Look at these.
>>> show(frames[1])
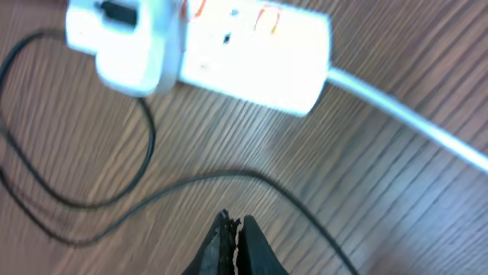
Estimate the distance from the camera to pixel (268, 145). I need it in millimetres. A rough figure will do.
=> 205
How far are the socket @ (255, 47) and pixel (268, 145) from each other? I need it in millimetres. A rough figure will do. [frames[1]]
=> 79
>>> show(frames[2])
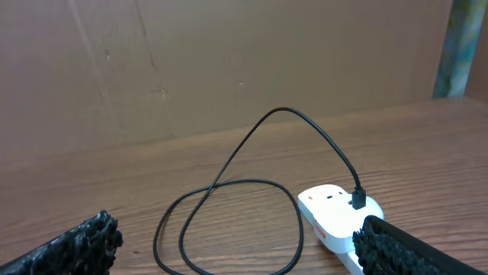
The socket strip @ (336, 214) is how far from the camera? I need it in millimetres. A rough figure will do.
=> 261
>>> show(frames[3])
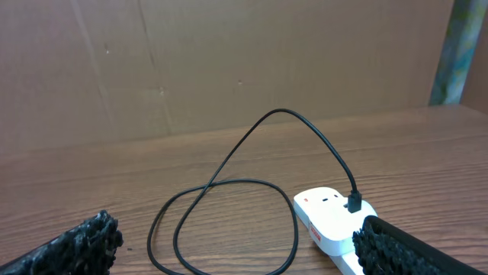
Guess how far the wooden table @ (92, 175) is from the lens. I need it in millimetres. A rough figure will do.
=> 502
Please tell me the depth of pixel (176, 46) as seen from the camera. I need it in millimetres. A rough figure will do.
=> 564
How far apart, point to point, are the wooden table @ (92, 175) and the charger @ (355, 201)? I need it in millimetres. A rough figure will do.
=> 490
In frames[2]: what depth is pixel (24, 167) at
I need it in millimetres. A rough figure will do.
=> 629
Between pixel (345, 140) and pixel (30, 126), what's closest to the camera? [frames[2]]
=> pixel (345, 140)
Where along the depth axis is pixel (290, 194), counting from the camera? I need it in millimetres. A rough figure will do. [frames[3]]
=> 388
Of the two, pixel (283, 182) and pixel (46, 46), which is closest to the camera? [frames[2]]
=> pixel (283, 182)
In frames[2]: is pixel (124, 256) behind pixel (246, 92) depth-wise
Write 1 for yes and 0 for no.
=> 0
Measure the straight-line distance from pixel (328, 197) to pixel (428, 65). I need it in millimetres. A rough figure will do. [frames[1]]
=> 118
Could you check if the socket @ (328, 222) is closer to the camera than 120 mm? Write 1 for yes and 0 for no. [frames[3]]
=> 0
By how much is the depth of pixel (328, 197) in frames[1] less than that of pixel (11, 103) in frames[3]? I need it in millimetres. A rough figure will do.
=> 405
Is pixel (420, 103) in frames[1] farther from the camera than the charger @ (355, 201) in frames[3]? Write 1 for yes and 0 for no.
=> 0
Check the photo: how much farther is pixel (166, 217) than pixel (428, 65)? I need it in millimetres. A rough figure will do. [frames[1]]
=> 76
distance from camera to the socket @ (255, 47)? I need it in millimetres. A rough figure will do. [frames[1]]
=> 167
